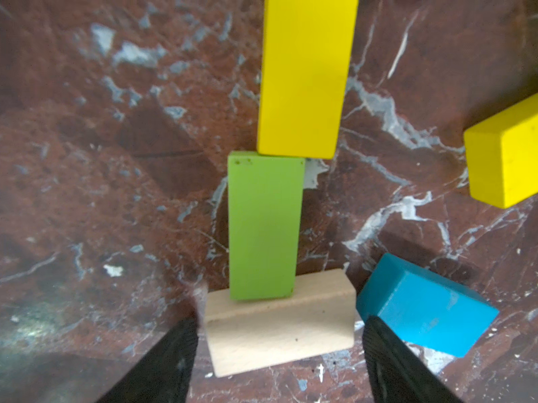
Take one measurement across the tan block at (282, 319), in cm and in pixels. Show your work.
Actual size ≈ 5.9 cm
Opposite edges: (205, 337), (355, 303)
Apparent size = sqrt((355 - 205)^2 + (337 - 303)^2) = 154 px
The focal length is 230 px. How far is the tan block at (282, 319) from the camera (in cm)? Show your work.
Distance = focal length * actual size / apparent size = 230 * 5.9 / 154 = 8.8 cm
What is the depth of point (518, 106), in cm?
8.6
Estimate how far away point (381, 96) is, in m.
0.082
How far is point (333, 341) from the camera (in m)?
0.096
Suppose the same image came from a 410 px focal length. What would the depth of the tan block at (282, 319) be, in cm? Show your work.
Distance = focal length * actual size / apparent size = 410 * 5.9 / 154 = 15.7 cm
